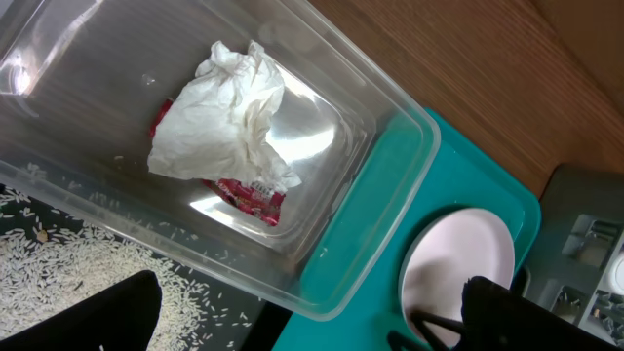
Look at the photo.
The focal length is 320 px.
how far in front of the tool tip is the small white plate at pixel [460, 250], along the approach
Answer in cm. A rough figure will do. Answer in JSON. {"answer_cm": 27}
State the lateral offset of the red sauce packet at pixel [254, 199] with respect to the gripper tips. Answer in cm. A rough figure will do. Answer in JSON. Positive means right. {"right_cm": -5}
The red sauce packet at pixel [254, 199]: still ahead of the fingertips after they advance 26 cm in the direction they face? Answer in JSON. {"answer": false}
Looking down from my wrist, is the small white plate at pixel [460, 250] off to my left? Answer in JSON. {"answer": false}
